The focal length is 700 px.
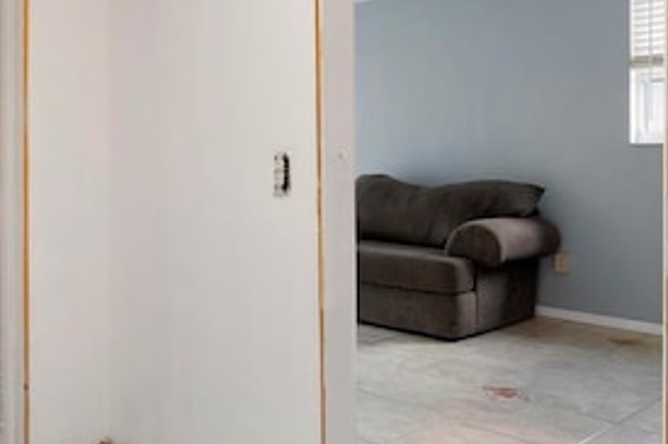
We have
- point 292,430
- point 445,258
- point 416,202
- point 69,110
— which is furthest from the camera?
point 416,202

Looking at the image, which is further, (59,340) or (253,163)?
(59,340)

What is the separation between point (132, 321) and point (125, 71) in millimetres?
892

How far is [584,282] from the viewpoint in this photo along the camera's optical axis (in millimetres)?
5023

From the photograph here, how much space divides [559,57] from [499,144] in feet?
2.37

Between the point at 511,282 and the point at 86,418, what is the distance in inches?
121

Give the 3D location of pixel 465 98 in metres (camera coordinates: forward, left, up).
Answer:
(5.45, -0.93, 0.95)

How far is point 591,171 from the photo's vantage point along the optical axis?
4.94 metres

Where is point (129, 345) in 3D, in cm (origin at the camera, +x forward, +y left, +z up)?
(243, 73, -44)

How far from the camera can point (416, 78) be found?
5.67m

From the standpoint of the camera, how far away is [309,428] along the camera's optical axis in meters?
1.89

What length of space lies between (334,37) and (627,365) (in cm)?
289

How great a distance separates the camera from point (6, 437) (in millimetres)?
2272

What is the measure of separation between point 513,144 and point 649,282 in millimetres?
1210

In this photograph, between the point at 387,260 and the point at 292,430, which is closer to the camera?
the point at 292,430

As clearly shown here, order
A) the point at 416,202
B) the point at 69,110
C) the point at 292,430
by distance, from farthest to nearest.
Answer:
the point at 416,202
the point at 69,110
the point at 292,430

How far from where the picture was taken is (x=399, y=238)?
511 centimetres

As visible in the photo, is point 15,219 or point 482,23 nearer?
point 15,219

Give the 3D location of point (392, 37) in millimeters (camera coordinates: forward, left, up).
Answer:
(5769, -440, 1521)

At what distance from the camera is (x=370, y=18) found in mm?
5863

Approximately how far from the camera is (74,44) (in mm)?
2316

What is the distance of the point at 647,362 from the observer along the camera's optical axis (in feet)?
13.4

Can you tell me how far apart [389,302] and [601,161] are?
1.66 meters
